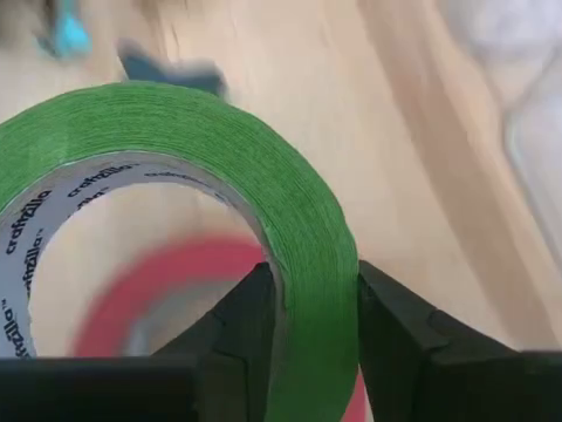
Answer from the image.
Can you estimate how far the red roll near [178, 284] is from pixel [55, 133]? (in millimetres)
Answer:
They're about 97 mm apart.
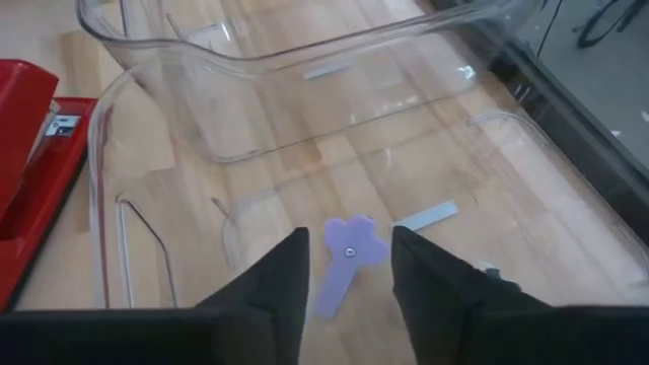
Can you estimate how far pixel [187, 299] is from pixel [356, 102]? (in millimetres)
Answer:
They're about 172 mm apart.
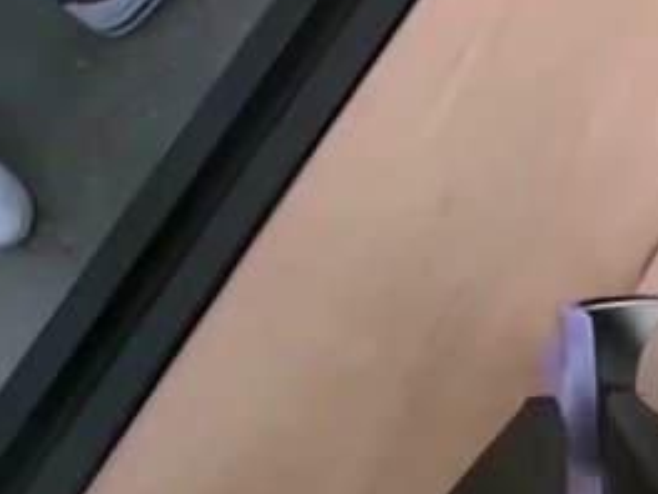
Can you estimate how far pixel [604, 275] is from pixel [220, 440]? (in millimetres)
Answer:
They're about 66 mm apart.
